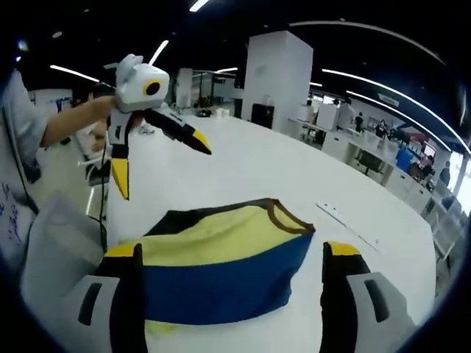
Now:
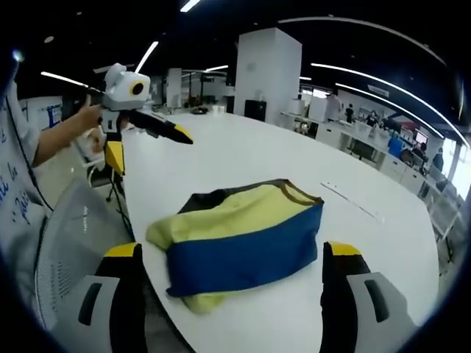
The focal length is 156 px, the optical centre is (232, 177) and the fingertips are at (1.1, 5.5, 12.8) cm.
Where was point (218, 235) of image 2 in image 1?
[187, 263]
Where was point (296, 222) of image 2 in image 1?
[279, 254]
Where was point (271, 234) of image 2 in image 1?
[250, 265]
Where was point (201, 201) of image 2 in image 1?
[175, 220]
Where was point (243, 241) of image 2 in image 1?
[215, 271]
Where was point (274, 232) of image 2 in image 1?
[253, 263]
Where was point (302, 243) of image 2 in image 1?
[277, 282]
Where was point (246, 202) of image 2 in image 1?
[222, 227]
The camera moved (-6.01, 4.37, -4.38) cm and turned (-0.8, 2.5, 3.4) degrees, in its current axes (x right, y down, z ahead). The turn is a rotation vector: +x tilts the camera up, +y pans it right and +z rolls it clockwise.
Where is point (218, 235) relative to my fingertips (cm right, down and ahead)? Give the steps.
Same point in image 1: (187, 263)
Lens distortion: too large to triangulate
Depth by eye ~ 28.4 cm
Right of the camera ~ -2.6 cm
Down from the camera ~ 11.2 cm
From the fingertips = (right, down, depth) - fingertips = (-2.6, 11.2, 28.4) - (1.1, 5.5, 12.8) = (-3.7, 5.7, 15.6) cm
Between the fingers? no
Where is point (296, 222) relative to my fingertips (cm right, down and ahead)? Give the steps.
Same point in image 1: (279, 254)
Lens distortion: too large to triangulate
Depth by eye ~ 32.7 cm
Right of the camera ~ 14.8 cm
Down from the camera ~ 10.4 cm
From the fingertips = (right, down, depth) - fingertips = (14.8, 10.4, 32.7) - (1.1, 5.5, 12.8) = (13.7, 4.9, 19.9) cm
Between the fingers? no
